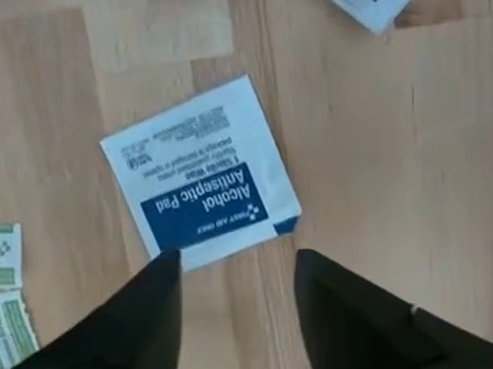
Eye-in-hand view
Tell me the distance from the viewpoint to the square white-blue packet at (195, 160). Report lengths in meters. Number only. 0.144
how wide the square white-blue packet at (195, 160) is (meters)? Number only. 0.051
